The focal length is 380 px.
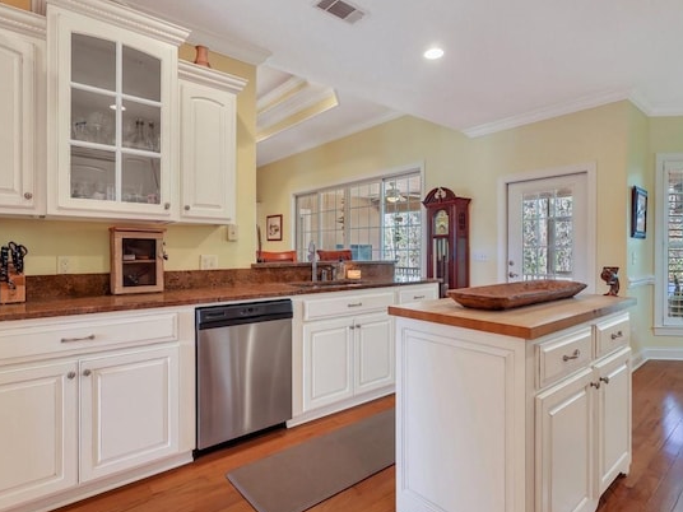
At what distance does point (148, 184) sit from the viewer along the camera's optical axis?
2.22 meters

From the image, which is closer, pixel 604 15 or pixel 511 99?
pixel 604 15

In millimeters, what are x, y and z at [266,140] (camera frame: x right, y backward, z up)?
(-1196, -6276, 1859)

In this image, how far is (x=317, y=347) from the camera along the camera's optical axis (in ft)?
8.38

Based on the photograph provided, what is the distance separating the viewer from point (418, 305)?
170 cm

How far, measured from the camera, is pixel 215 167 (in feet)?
8.18

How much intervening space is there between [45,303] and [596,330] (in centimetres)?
253

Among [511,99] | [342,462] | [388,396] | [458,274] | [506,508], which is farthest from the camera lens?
[458,274]

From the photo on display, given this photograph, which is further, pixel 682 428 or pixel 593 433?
pixel 682 428

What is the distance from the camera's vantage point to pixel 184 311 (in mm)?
2033

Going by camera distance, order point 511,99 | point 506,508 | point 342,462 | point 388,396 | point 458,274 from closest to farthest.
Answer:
point 506,508
point 342,462
point 388,396
point 511,99
point 458,274

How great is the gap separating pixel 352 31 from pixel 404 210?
297cm

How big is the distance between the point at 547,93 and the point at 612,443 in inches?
119

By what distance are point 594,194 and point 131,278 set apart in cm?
393

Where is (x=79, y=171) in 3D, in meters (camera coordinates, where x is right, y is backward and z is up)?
(-1.33, -2.01, 0.43)

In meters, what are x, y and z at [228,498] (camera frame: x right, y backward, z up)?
(-0.53, -1.82, -1.15)

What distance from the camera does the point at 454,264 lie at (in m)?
4.49

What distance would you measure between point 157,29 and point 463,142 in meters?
3.50

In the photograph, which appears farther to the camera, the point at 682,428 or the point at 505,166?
the point at 505,166

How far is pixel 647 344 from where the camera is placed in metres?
4.04

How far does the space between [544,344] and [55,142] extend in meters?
2.33

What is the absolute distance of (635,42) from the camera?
8.73 ft

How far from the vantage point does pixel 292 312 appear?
2.43 m
